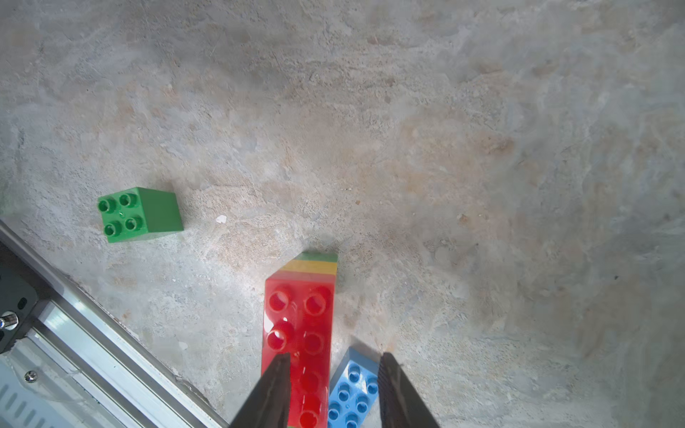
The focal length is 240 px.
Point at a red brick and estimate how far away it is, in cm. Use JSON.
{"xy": [299, 333], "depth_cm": 11.8}
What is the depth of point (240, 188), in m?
0.208
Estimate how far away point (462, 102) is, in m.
0.197
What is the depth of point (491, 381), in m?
0.200
